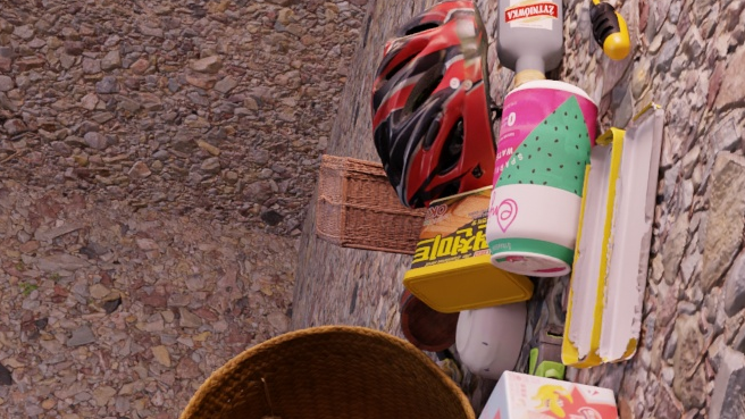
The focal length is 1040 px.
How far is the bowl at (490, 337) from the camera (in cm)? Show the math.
Edges: (495, 306), (495, 381)
Physical size ≈ 7.9 cm
Size in pixels = 381 - 306 = 75 px
Distance = focal length * physical size / size in pixels = 1040 * 7.9 / 75 = 109.5 cm
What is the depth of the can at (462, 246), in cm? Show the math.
Edges: (403, 282), (532, 283)
Physical size ≈ 13.2 cm
Size in pixels = sqrt((532 - 403)^2 + (283 - 282)^2) = 129 px
Distance = focal length * physical size / size in pixels = 1040 * 13.2 / 129 = 106.4 cm
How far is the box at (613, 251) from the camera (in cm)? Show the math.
Edges: (645, 109), (613, 362)
Physical size ≈ 21.0 cm
Size in pixels = sqrt((645 - 613)^2 + (362 - 109)^2) = 255 px
Distance = focal length * physical size / size in pixels = 1040 * 21.0 / 255 = 85.6 cm
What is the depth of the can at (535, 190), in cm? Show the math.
Edges: (556, 80), (524, 275)
Physical size ≈ 18.2 cm
Size in pixels = sqrt((556 - 524)^2 + (275 - 80)^2) = 198 px
Distance = focal length * physical size / size in pixels = 1040 * 18.2 / 198 = 95.6 cm
